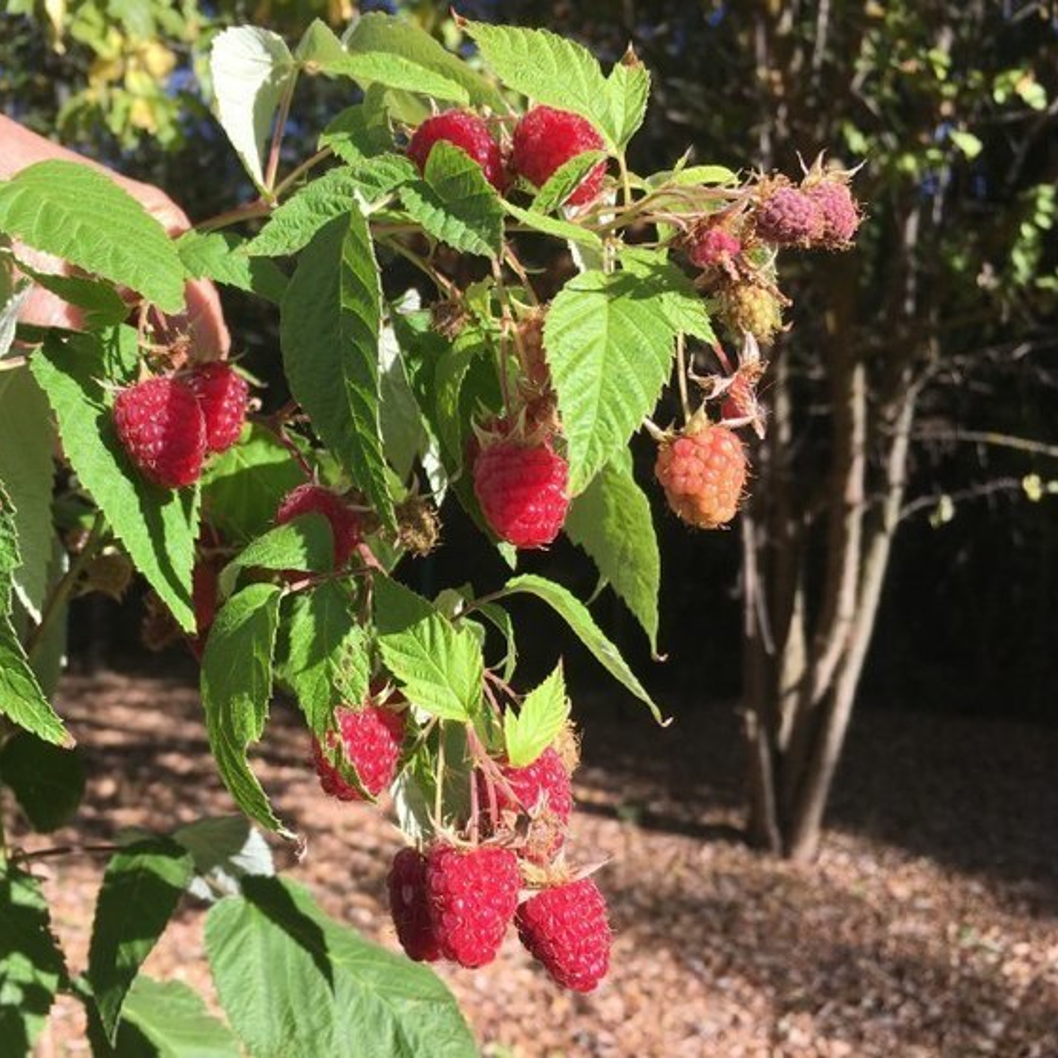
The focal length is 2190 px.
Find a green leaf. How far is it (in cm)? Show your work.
Pixel: (341, 352)
Edge pixels: (326, 228), (387, 527)
Apparent size = sqrt((387 - 326)^2 + (527 - 228)^2) = 305 px
True size ≈ 5.9 cm
Depth = focal length * true size / apparent size = 2190 * 5.9 / 305 = 42.4 cm
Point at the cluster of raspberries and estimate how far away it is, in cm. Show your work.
Pixel: (483, 869)
Edge pixels: (339, 725), (604, 975)
Apparent size = sqrt((604 - 339)^2 + (975 - 725)^2) = 364 px
True size ≈ 7.9 cm
Depth = focal length * true size / apparent size = 2190 * 7.9 / 364 = 47.5 cm
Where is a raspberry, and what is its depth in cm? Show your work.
Pixel: (472, 899)
Edge pixels: (470, 966), (474, 848)
Apparent size = sqrt((474 - 470)^2 + (966 - 848)^2) = 118 px
True size ≈ 2.5 cm
Depth = focal length * true size / apparent size = 2190 * 2.5 / 118 = 46.4 cm
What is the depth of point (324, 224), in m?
0.435
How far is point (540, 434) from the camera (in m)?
0.454
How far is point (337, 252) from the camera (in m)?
0.432
